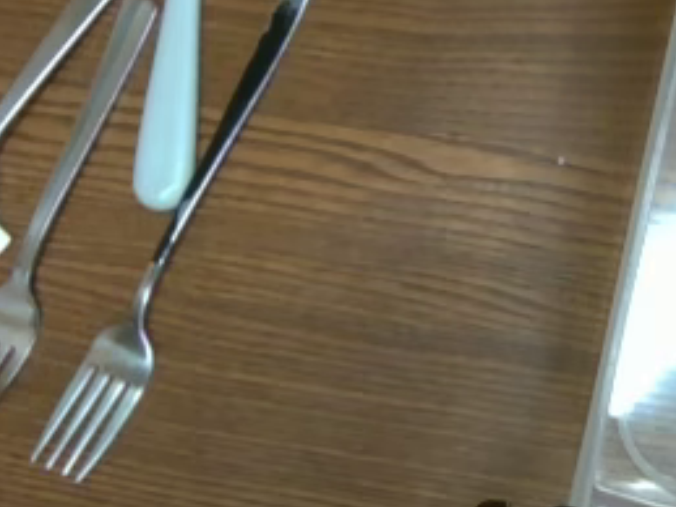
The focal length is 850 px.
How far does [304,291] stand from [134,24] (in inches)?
4.85

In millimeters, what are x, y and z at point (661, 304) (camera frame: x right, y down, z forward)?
(118, 19, 296)

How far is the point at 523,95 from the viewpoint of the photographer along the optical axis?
1.037 feet

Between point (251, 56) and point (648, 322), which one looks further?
point (251, 56)

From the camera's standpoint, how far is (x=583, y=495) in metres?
0.288

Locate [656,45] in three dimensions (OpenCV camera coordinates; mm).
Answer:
(121, -80, 308)

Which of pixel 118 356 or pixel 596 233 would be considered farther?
pixel 118 356

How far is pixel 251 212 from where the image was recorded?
332mm

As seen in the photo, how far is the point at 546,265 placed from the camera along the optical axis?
0.307 metres

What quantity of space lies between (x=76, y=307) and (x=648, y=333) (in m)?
0.211

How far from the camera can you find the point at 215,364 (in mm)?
328

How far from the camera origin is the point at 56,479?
0.335m

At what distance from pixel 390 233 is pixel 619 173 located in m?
0.089

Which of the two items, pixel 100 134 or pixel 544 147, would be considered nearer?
pixel 544 147

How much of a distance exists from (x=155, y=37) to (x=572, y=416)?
21.4cm

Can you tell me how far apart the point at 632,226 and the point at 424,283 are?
0.081 metres

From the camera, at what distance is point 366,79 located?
1.081 feet

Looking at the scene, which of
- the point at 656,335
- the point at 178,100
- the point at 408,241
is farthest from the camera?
the point at 178,100

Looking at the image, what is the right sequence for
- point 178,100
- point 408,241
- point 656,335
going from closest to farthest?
1. point 656,335
2. point 408,241
3. point 178,100

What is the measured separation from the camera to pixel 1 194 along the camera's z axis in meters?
0.352

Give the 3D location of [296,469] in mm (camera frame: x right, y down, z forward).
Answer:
(-13, 77, 317)

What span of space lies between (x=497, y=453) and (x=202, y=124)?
165mm

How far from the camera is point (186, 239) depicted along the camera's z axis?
1.102 ft
